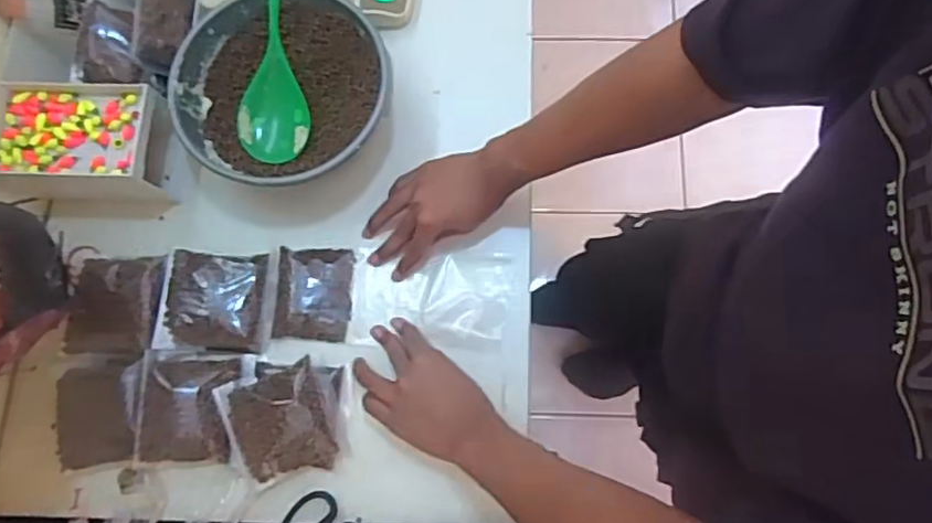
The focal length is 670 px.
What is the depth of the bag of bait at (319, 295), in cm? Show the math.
Edge pixels: (313, 249), (313, 340)
Physical size ≈ 8.9 cm
Size in the image = 340 - 249 = 91 px
Distance = focal length × physical size / size in the image = 670 × 8.9 / 91 = 65.5 cm
